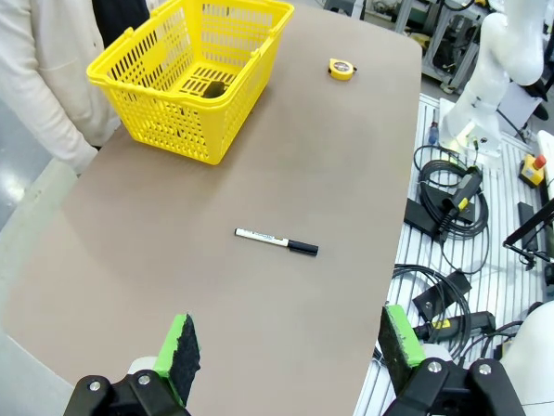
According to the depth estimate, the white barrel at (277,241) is 0.534 m from the camera.
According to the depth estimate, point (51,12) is 0.426 m from the camera.
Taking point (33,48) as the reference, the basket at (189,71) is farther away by 0.284 m.
